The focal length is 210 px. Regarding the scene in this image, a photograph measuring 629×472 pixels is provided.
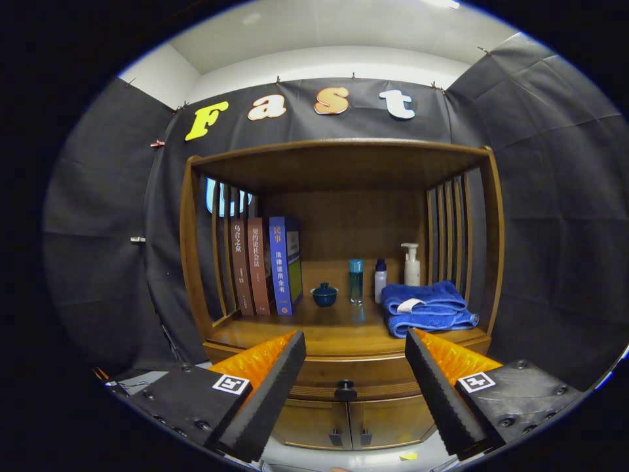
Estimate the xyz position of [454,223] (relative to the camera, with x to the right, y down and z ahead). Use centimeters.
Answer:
(32.0, -3.6, 42.0)

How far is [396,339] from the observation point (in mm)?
320

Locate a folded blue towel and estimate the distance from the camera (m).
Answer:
[427, 307], 0.336 m

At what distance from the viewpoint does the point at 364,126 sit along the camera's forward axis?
0.934 metres

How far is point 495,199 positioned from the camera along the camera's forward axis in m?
0.254

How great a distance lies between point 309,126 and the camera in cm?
97.1

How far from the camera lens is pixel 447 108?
872 mm

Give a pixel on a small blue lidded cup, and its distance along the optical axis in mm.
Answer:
(324,294), 522 mm

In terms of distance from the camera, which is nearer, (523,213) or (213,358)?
(213,358)

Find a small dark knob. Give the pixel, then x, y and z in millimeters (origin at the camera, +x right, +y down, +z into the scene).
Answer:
[345,391], at (35, 294, 263)

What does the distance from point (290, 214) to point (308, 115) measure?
0.720m

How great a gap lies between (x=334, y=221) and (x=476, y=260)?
640 mm

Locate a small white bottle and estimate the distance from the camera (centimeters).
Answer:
[380, 280], 53.6 centimeters

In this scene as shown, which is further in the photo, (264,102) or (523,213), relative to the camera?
(264,102)

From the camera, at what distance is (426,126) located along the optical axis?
2.934ft

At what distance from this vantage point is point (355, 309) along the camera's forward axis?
0.501 m

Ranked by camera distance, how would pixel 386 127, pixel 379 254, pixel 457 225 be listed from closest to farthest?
pixel 457 225
pixel 379 254
pixel 386 127

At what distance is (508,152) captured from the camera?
22.63 inches

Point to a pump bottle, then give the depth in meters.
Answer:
(411,264), 0.526 meters

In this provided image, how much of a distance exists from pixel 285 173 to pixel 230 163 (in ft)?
0.443

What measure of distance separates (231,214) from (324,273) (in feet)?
1.116

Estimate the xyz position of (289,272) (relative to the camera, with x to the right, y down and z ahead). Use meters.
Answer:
(-0.063, 0.100, 0.514)
